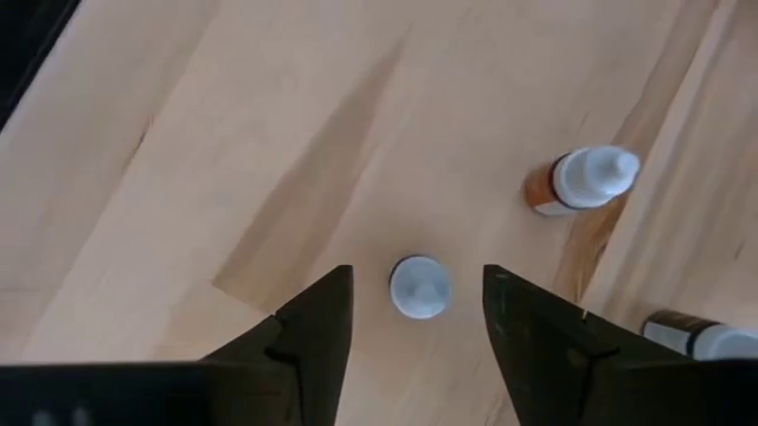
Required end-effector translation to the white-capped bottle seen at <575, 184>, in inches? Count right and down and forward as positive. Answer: (+1.8, -1.0, +0.5)
